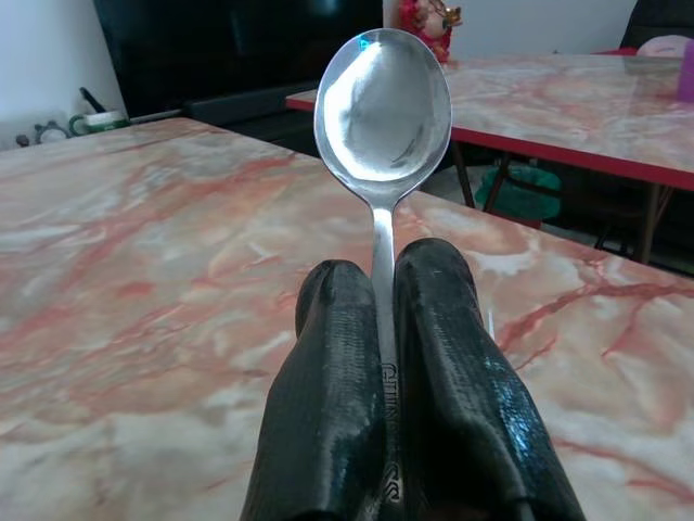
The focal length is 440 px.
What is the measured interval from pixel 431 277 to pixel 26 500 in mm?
200

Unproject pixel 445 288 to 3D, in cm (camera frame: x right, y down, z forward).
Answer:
(1.8, 0.6, 8.1)

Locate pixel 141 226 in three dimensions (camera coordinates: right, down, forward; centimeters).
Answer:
(-19.2, -2.7, 39.9)

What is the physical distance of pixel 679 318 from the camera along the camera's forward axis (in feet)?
0.840

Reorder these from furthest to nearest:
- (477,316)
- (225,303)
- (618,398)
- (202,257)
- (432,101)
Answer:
(202,257)
(225,303)
(618,398)
(432,101)
(477,316)

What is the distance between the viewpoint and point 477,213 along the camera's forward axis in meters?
0.387

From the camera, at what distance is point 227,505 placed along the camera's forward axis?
0.563ft

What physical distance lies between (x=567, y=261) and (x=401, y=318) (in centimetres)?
27.1

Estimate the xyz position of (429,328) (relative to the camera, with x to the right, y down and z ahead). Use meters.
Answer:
(0.013, 0.012, 0.070)

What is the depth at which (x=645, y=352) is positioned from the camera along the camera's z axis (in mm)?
234

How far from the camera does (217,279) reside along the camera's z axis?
31.4 cm

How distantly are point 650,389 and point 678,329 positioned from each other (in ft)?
0.195

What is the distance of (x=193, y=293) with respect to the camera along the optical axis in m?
0.301

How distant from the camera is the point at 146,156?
589 mm

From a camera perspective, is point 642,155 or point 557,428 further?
point 642,155

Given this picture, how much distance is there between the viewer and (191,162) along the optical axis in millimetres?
558

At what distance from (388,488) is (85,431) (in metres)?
0.193

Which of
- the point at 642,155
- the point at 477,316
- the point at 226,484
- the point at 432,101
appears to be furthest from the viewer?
the point at 642,155

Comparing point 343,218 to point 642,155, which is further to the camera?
point 642,155

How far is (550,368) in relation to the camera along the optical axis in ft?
0.742

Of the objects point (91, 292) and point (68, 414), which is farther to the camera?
point (91, 292)

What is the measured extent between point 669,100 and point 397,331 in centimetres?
83.7

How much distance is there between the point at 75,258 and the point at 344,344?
363 millimetres
